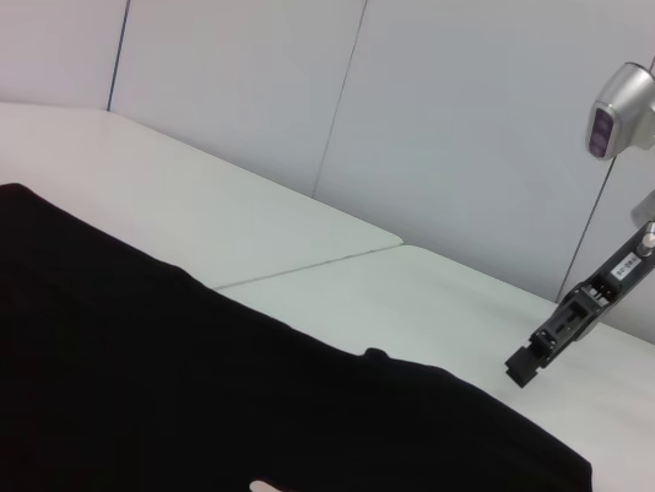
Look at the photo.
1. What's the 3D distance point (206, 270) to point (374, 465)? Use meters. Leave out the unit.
0.290
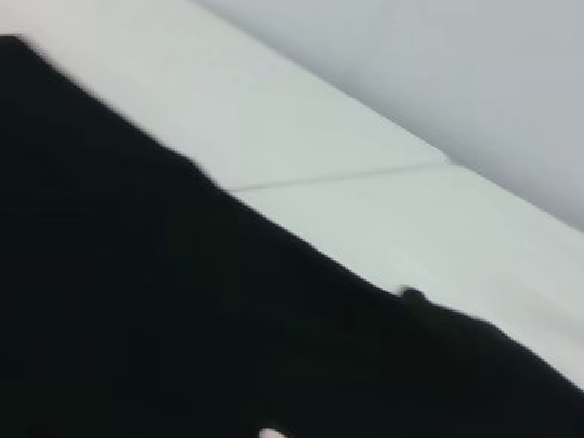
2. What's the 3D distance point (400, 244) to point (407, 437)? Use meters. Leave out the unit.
0.253
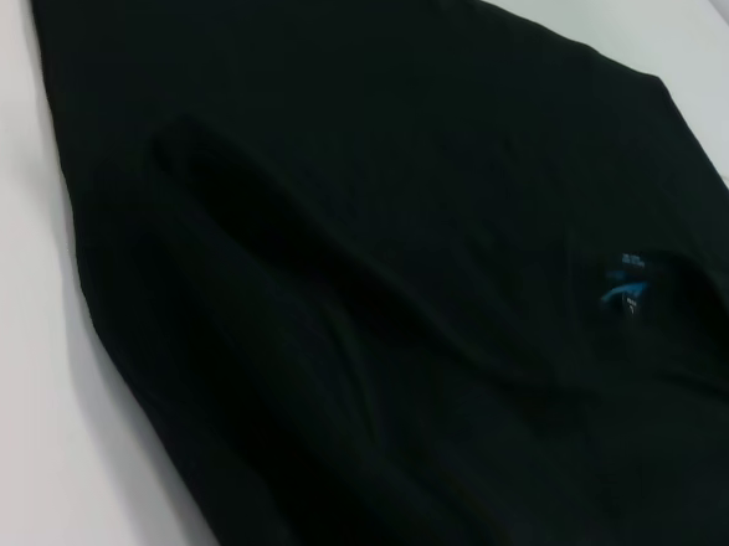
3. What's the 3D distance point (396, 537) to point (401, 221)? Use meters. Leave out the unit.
0.142
